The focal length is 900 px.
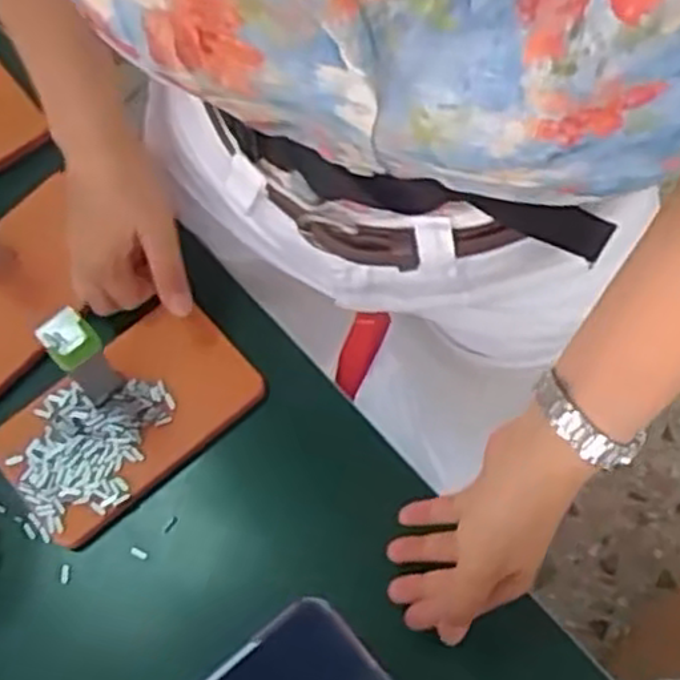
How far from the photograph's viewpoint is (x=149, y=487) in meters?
0.588

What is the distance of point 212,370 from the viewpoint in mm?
611

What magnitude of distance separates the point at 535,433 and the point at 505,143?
21.2 cm

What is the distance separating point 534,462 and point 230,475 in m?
0.249

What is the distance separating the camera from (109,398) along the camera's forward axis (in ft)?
1.964

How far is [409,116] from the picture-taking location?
0.271 meters

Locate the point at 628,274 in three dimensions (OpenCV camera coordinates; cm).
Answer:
(13.9, -3.1, 44.2)

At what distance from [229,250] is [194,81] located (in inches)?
13.60

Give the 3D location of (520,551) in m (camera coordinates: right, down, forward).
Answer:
(0.090, 0.107, 0.449)

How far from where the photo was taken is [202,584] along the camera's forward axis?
0.594 meters

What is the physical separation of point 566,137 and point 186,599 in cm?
43.4

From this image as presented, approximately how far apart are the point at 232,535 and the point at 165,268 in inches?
7.30

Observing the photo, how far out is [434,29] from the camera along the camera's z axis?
24.7 centimetres

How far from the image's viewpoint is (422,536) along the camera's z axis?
53.8cm

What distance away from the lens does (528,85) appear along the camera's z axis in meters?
0.245

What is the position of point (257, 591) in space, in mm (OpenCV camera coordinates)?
(-57, 173, 607)

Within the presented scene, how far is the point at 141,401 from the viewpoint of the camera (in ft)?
1.974
